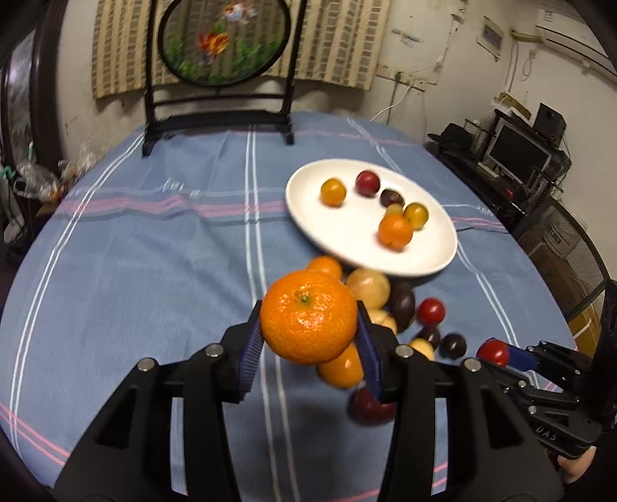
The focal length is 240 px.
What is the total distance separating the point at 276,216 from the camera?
1.022ft

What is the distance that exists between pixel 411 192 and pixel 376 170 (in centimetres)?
7.6

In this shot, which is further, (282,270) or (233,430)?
(282,270)

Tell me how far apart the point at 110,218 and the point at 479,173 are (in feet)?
4.409

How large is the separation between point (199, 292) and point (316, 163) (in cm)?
26.9

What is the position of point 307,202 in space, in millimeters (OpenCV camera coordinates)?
(-1, -59, 328)

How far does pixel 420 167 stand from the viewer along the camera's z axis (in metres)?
0.510

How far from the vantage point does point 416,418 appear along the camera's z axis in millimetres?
44

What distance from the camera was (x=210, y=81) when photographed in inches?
16.12

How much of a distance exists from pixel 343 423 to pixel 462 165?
4.368 feet

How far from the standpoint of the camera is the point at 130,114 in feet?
2.783

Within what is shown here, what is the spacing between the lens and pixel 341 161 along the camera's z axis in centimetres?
39.6

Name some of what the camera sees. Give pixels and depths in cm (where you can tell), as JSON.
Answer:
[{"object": "monitor", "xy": [517, 155]}, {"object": "blue striped cloth", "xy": [135, 251], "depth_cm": 22.8}, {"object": "white plate", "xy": [347, 236], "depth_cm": 30.2}, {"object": "large orange mandarin", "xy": [309, 317], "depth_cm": 9.2}]

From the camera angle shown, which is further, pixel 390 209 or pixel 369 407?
pixel 390 209

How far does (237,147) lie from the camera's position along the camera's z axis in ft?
1.493

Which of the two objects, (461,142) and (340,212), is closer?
(340,212)

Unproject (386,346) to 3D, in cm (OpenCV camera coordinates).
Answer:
(3.0, 3.8, 8.0)

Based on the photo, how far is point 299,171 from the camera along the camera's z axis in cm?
34.4
